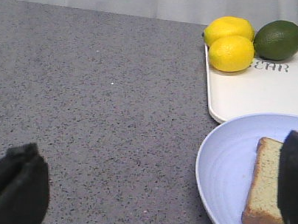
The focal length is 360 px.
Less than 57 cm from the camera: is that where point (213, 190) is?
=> Yes.
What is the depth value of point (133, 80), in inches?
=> The camera sees point (133, 80) at a depth of 20.6 in.
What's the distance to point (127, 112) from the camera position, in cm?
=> The estimated depth of point (127, 112) from the camera is 45.7 cm.
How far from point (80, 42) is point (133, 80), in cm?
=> The distance of point (133, 80) from point (80, 42) is about 14.7 cm.
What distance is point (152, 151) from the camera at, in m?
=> Looking through the camera, point (152, 151) is about 0.401 m away.
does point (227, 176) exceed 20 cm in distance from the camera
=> Yes.
